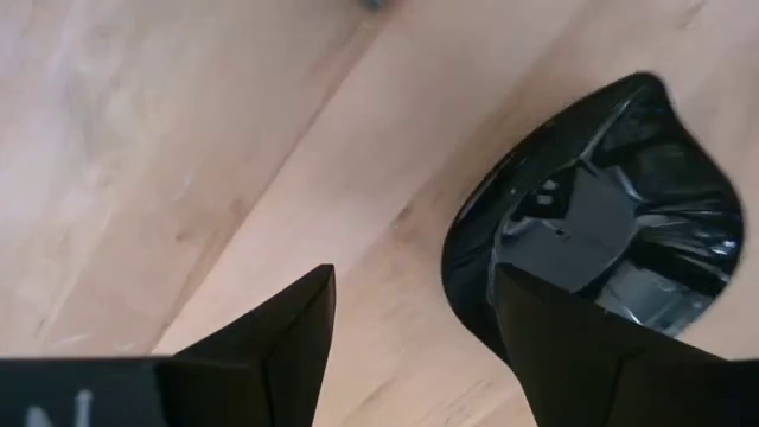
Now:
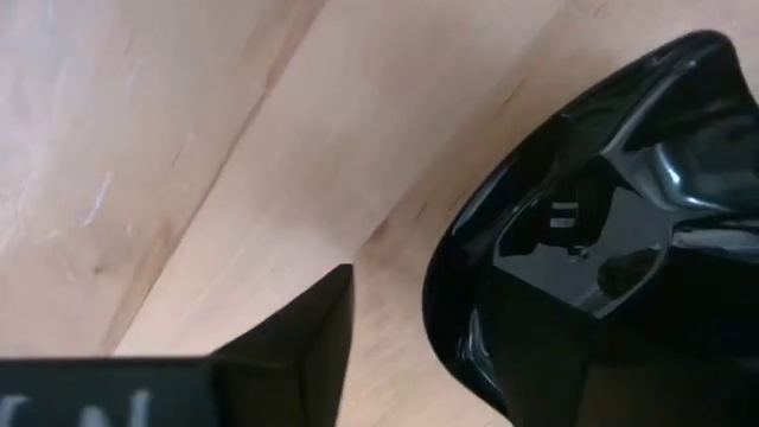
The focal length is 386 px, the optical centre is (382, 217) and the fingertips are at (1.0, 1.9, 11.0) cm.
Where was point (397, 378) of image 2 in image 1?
[411, 337]
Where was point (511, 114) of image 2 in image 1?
[514, 119]
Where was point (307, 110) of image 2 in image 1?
[355, 116]
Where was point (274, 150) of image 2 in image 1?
[328, 146]
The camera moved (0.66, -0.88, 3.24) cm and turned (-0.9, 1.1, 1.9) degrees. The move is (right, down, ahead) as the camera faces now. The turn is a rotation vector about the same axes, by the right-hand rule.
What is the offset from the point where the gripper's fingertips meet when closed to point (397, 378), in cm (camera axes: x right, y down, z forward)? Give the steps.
Match in image 1: (411, 337)
Lens distortion: small
Corrected for the turn = (411, 337) rotated by (0.9, -1.1, -1.9) degrees = (407, 329)
Shift in y = 329 - 378 = -49 px
Pixels from centre = 329 - 217 = 112 px
Depth = (focal length × move down - pixels from centre × move ahead) / shift = (386 × (-0.88) - 112 × 3.24) / (-49) = (-339.68 - 362.88) / (-49) = -702.56 / (-49) = 14.3 cm
Right of the camera = (x - centre x) × depth / focal length = (397 - 382) × 14.3 / 386 = 0.6 cm
Down from the camera = (y - centre y) × depth / focal length = (378 - 217) × 14.3 / 386 = 6.0 cm
From the fingertips = (right, down, depth) - fingertips = (0.6, 6.0, 14.3) - (1.0, 1.9, 11.0) = (-0.4, 4.1, 3.3) cm
Would closing now pinch that exact spot? no
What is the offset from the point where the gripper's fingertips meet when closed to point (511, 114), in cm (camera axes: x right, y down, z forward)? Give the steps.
Match in image 1: (514, 119)
Lens distortion: small
Corrected for the turn = (514, 119) rotated by (0.9, -1.1, -1.9) degrees = (503, 109)
Shift in x = 503 - 511 = -8 px, too small to triangulate
Estimated depth ≈ 10.1 cm
Right of the camera = (x - centre x) × depth / focal length = (511 - 382) × 10.1 / 386 = 3.4 cm
Down from the camera = (y - centre y) × depth / focal length = (114 - 217) × 10.1 / 386 = -2.7 cm
From the fingertips = (right, down, depth) - fingertips = (3.4, -2.7, 10.1) - (1.0, 1.9, 11.0) = (2.4, -4.6, -0.9) cm
Would closing now pinch that exact spot? no
